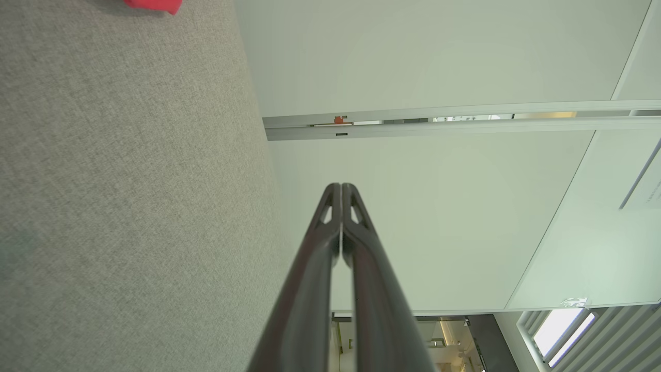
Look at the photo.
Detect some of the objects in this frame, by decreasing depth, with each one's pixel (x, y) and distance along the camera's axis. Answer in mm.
- white partition panel: [458, 219], 875 mm
- white partition panel: [305, 57], 639 mm

